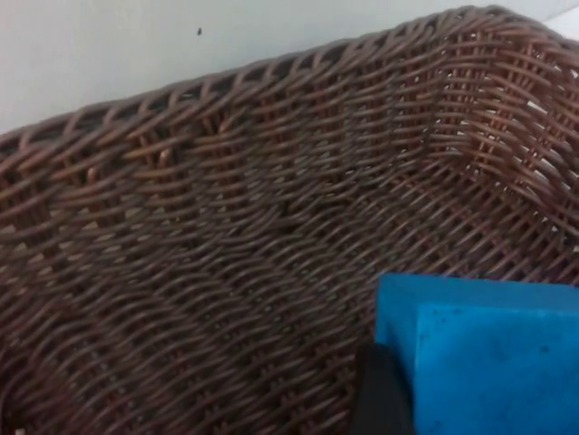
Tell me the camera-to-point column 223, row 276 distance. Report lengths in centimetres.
20.8 cm
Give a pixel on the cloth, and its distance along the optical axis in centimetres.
not in view
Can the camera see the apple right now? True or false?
false
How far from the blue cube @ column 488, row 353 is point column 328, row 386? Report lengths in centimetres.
8.6 cm
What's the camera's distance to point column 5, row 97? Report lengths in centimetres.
16.4 cm
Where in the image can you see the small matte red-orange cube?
not in frame
